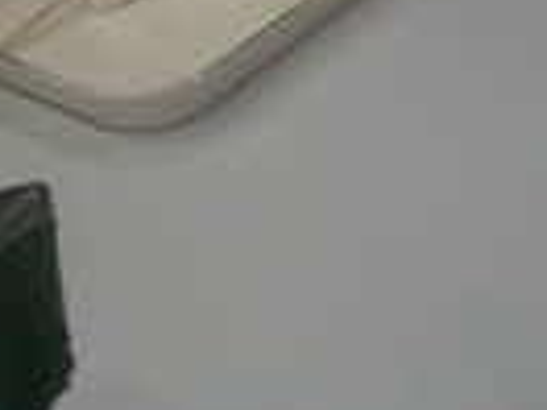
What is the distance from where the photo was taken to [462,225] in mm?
239

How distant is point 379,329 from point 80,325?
7.1 cm

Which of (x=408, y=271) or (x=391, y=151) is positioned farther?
(x=391, y=151)

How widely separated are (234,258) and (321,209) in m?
0.03

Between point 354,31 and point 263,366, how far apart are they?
15.0cm

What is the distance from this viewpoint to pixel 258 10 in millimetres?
333

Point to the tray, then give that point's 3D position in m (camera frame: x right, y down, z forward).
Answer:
(217, 14), at (-0.019, -0.069, 0.331)

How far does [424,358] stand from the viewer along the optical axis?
20.7 cm

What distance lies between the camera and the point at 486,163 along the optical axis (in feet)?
0.85

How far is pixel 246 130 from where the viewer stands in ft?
0.92

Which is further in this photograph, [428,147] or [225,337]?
[428,147]

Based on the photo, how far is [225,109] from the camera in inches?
11.35

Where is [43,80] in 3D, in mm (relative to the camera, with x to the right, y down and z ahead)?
(-67, -37, 279)

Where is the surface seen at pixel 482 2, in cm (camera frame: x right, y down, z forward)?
(7.9, -7.6, 32.9)

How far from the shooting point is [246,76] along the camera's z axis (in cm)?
29.3

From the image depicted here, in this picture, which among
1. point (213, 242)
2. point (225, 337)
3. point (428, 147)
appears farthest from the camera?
point (428, 147)

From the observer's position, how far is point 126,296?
9.11 inches

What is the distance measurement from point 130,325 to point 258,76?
0.11m
